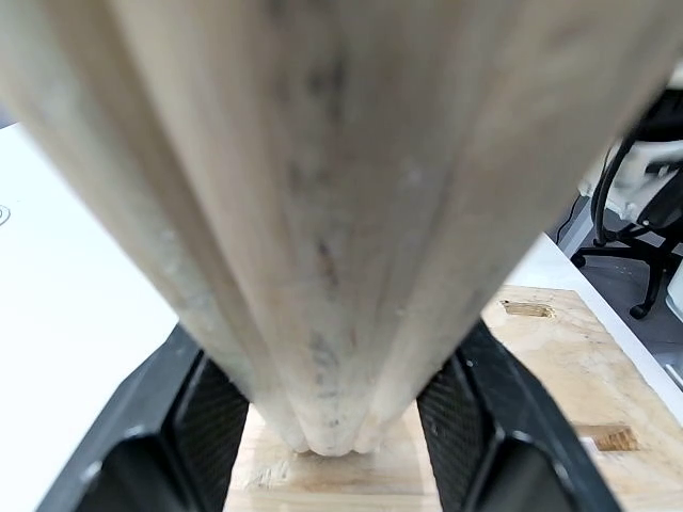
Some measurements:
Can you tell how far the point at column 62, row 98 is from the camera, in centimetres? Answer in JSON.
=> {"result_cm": 10.2}
